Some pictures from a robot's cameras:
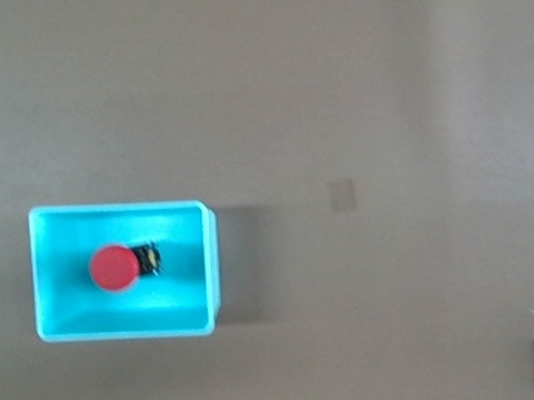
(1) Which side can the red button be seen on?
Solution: left
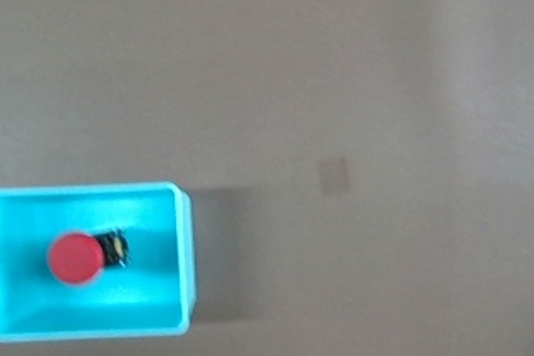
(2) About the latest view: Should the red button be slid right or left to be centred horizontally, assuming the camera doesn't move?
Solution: right
